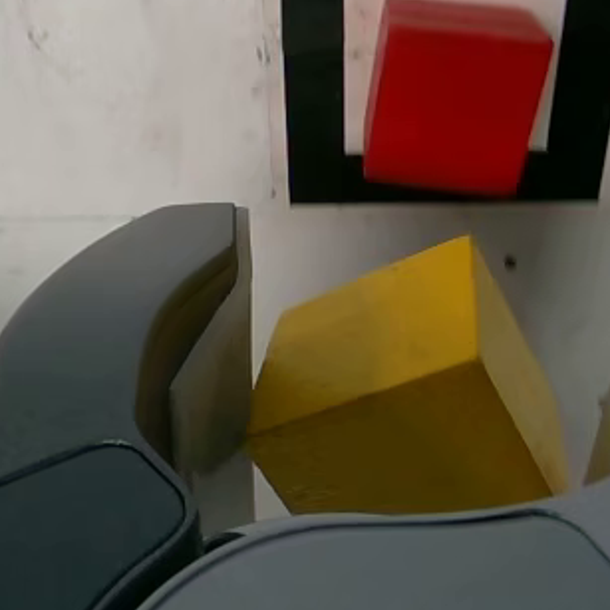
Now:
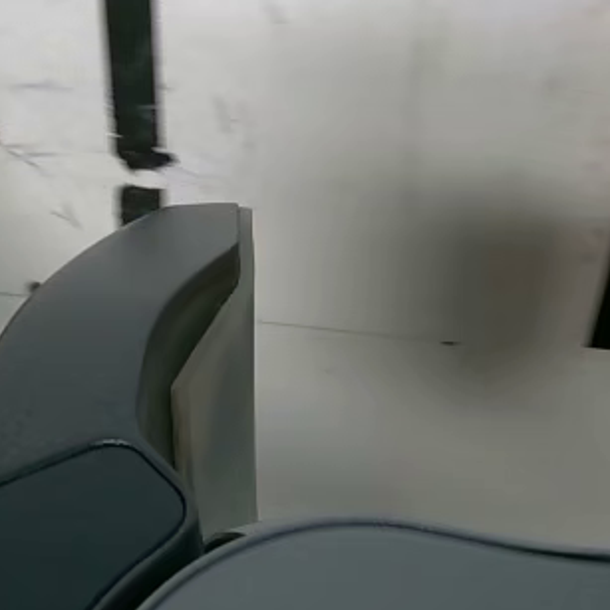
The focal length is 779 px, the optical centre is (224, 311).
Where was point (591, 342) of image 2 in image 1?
[291, 198]
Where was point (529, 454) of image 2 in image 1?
[265, 346]
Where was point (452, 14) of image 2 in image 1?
out of view
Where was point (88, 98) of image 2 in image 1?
out of view
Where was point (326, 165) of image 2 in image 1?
out of view
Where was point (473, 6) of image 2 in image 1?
out of view
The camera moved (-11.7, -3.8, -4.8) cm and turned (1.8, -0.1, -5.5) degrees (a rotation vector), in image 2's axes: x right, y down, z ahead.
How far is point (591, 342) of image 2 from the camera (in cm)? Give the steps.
Same point in image 1: (291, 198)
Lens distortion: small
With the camera's turn undone = (291, 198) rotated by (-1.8, 0.1, 5.5) degrees = (301, 230)
Shift in x = 301 - 591 = -290 px
Pixels from centre = 301 - 224 = 77 px
Depth = (focal length * move right - pixels from centre * move ahead) / shift = (779 * (-11.7) - 77 * (-4.8)) / (-290) = (-9114.3 - (-369.6)) / (-290) = -8744.7 / (-290) = 30.2 cm
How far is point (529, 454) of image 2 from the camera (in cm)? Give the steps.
Same point in image 1: (265, 346)
Lens distortion: small
With the camera's turn undone = (265, 346) rotated by (-1.8, 0.1, 5.5) degrees = (262, 374)
Shift in x = 262 - 529 = -267 px
Pixels from centre = 262 - 224 = 38 px
Depth = (focal length * move right - pixels from centre * move ahead) / shift = (779 * (-11.7) - 38 * (-4.8)) / (-267) = (-9114.3 - (-182.4)) / (-267) = -8931.9 / (-267) = 33.5 cm
